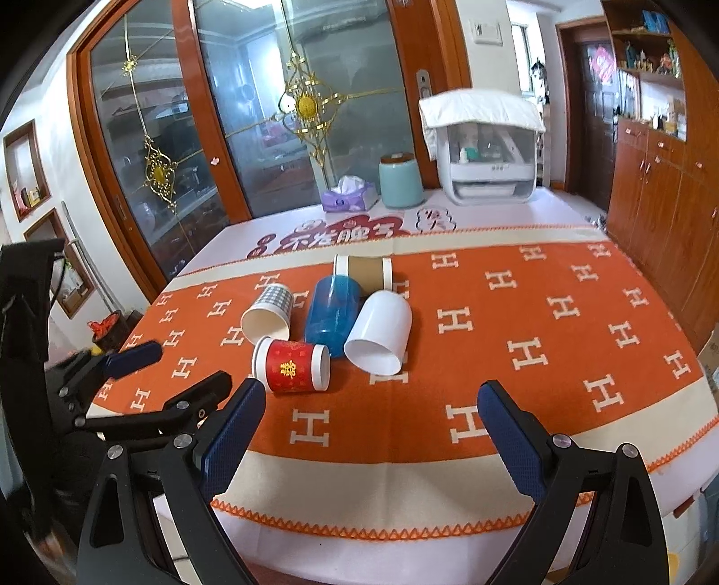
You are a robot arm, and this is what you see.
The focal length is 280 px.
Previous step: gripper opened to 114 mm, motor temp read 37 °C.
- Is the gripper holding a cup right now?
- No, it's empty.
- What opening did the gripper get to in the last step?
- The gripper opened to 114 mm.
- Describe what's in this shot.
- A black gripper faces a table with an orange H-patterned cloth and a cluster of cups lying on it, with glass doors and wooden cabinets behind.
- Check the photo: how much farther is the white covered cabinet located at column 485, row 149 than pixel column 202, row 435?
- 19.4 inches.
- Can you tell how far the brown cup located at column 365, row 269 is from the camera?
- 15.8 inches.
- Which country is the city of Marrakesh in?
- Marrakesh is in Morocco.
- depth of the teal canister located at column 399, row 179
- 25.4 inches.
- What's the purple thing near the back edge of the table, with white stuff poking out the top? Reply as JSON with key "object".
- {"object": "tissue box"}
